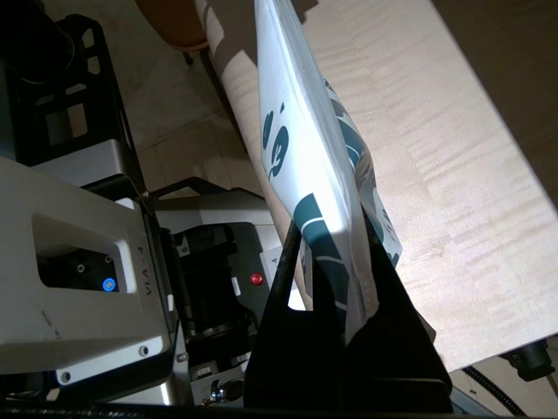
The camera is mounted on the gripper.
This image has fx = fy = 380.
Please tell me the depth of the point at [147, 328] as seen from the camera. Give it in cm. 41.9
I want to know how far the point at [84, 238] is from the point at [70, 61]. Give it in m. 0.304
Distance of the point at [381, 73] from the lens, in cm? 33.8
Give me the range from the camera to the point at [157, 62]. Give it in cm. 144.9
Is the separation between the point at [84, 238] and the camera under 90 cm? Yes
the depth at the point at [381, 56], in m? 0.342
